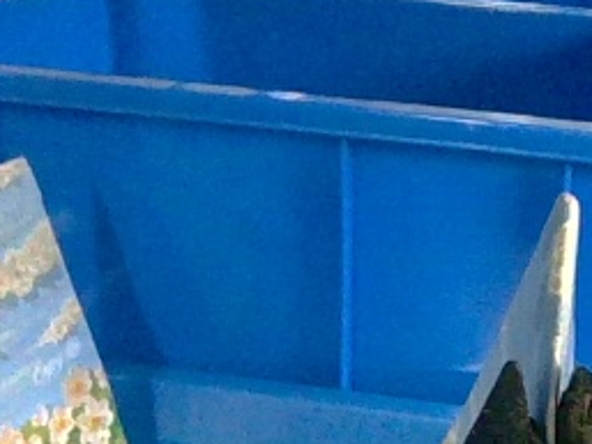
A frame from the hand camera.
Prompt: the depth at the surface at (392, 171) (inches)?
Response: 16 in

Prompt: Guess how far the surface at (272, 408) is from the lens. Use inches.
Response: 18 in

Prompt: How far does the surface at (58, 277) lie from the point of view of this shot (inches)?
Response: 17 in

